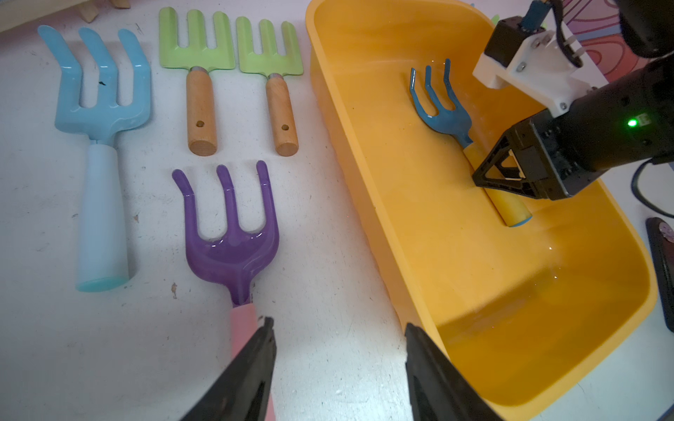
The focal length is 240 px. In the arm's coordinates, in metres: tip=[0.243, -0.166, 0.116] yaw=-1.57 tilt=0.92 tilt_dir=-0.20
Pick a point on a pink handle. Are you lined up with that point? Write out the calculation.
Pink handle: pixel (244, 328)
Going straight down, the gripper lands at: (304, 331)
Gap right in the image ≈ -0.044 m
Gap up in the image ≈ 0.002 m
Image right, in the arm's axes = (cos(yaw), sin(yaw)) = (cos(-1.57), sin(-1.57)) = (0.001, -1.000)
Image up, in the arm's axes = (-sin(yaw), cos(yaw)) = (1.000, 0.001)
Move = gap right × image right + gap up × image up = -0.044 × (0.001, -1.000) + 0.002 × (1.000, 0.001) = (0.002, 0.044) m
New position = tip + move = (0.243, -0.166) + (0.002, 0.044) = (0.245, -0.122) m
Length of the move = √(0.002² + 0.044²) = 0.044 m
Lined up (within 0.02 m)? 0.044 ≥ 0.02, so no
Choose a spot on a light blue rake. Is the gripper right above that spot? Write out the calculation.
Light blue rake: pixel (98, 109)
Going straight down, the gripper lands at: (304, 331)
Gap right in the image ≈ -0.186 m
Gap up in the image ≈ 0.159 m
Image right, in the arm's axes = (cos(yaw), sin(yaw)) = (cos(-1.57), sin(-1.57)) = (0.001, -1.000)
Image up, in the arm's axes = (-sin(yaw), cos(yaw)) = (1.000, 0.001)
Move = gap right × image right + gap up × image up = -0.186 × (0.001, -1.000) + 0.159 × (1.000, 0.001) = (0.159, 0.186) m
New position = tip + move = (0.243, -0.166) + (0.159, 0.186) = (0.402, 0.020) m
Length of the move = √(0.159² + 0.186²) = 0.245 m
Lined up (within 0.02 m)? 0.245 ≥ 0.02, so no
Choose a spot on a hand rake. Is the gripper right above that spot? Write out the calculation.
Hand rake: pixel (443, 116)
Going straight down, the gripper lands at: (304, 331)
Gap right in the image ≈ 0.161 m
Gap up in the image ≈ 0.230 m
Image right, in the arm's axes = (cos(yaw), sin(yaw)) = (cos(-1.57), sin(-1.57)) = (0.001, -1.000)
Image up, in the arm's axes = (-sin(yaw), cos(yaw)) = (1.000, 0.001)
Move = gap right × image right + gap up × image up = 0.161 × (0.001, -1.000) + 0.230 × (1.000, 0.001) = (0.230, -0.161) m
New position = tip + move = (0.243, -0.166) + (0.230, -0.161) = (0.473, -0.327) m
Length of the move = √(0.230² + (-0.161)²) = 0.281 m
Lined up (within 0.02 m)? 0.281 ≥ 0.02, so no
